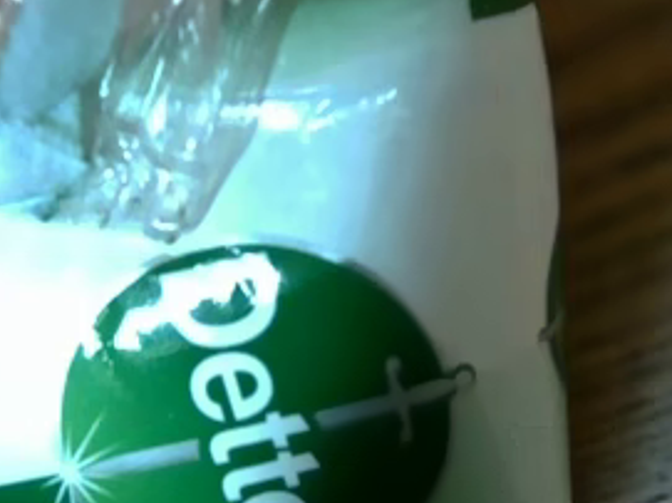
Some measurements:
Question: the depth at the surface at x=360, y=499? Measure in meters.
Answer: 0.061

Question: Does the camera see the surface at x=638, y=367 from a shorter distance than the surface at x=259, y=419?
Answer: No

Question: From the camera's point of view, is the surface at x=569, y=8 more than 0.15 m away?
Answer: No

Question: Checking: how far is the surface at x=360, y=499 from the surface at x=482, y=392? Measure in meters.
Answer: 0.013

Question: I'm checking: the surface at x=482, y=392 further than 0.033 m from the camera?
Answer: Yes

